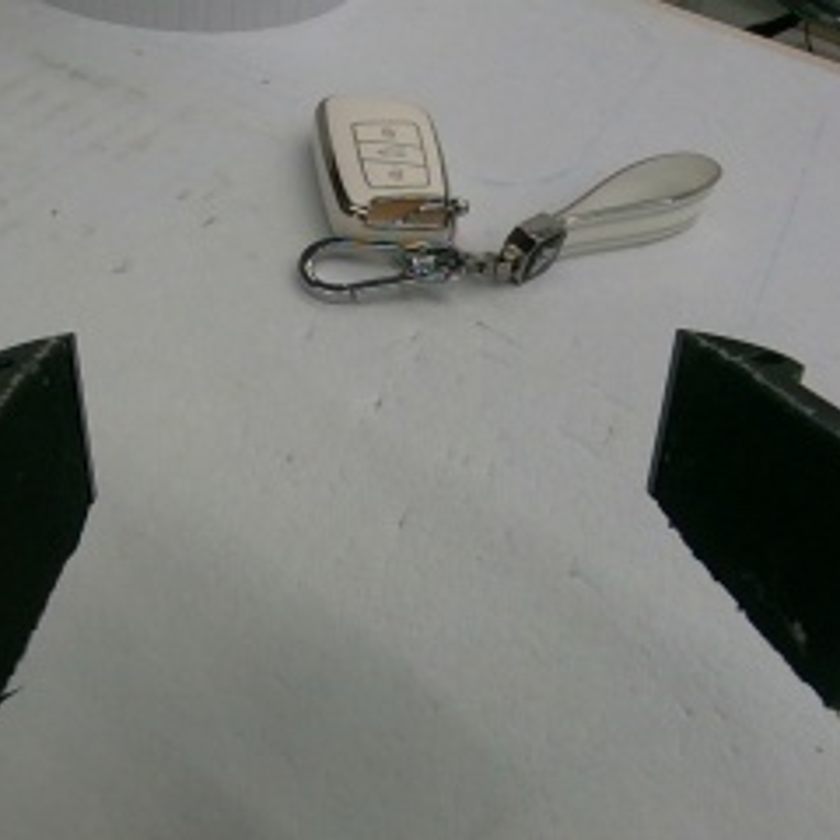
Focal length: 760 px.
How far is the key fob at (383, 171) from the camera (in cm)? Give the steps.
Actual span ~ 3.8 cm
Edge pixels: (316, 171), (442, 171)
Span in pixels = 442 - 316 = 126 px
Distance = focal length * actual span / span in pixels = 760 * 3.8 / 126 = 22.9 cm
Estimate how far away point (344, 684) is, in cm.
14.1
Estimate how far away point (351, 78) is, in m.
0.289
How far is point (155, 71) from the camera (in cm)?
27.6
